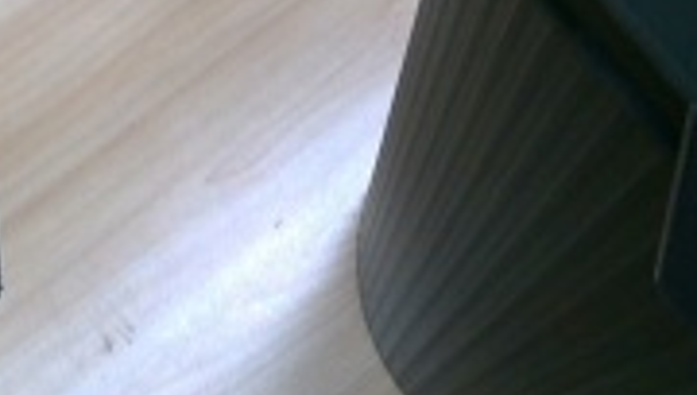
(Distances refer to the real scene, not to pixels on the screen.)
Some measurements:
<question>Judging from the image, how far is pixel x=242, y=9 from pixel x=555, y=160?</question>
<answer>29.9 centimeters</answer>
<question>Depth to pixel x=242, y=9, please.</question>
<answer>42.9 centimeters</answer>
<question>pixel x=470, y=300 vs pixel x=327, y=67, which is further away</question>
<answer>Pixel x=327, y=67</answer>
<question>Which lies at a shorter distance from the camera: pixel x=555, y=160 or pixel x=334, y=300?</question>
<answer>Pixel x=555, y=160</answer>
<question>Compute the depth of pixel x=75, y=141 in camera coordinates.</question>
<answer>38.4 centimeters</answer>
